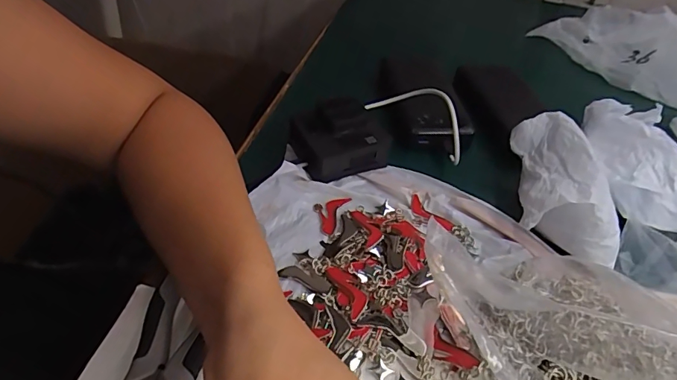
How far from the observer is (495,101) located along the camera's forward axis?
1.684 feet

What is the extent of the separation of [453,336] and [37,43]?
32.3cm

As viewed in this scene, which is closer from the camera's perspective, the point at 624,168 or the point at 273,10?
the point at 624,168

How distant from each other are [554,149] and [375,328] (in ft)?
0.73

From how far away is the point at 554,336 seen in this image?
0.28 m

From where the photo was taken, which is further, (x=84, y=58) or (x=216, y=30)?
(x=216, y=30)

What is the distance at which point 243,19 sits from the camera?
117.2 cm

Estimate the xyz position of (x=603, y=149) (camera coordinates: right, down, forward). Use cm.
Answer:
(23.6, -3.6, 40.1)

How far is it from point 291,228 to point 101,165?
14.9cm

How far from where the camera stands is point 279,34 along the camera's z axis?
3.670ft

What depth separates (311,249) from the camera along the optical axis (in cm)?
35.5

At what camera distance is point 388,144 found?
1.375 feet

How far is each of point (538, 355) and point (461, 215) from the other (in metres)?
0.14

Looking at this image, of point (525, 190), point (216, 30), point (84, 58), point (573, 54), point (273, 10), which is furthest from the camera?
point (216, 30)

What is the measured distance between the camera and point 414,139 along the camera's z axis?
0.45 meters

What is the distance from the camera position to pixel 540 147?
401mm

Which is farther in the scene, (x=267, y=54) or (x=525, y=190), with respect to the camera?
(x=267, y=54)

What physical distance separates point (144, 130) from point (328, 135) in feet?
0.53

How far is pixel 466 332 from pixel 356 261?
9.3cm

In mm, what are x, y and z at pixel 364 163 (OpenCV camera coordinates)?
(24, -24, 414)

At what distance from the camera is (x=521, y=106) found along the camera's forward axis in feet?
1.60

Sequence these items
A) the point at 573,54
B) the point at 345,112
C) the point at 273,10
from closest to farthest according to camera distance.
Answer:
the point at 345,112, the point at 573,54, the point at 273,10

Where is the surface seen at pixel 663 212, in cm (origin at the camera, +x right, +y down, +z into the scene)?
(26.8, 1.9, 37.2)
